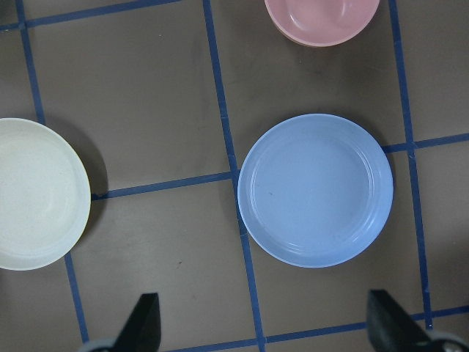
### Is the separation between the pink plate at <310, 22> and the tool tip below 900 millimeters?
yep

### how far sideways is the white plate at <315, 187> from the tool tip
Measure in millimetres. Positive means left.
-94

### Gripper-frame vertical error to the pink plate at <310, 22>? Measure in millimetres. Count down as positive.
-222

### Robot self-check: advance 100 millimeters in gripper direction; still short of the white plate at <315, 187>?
yep

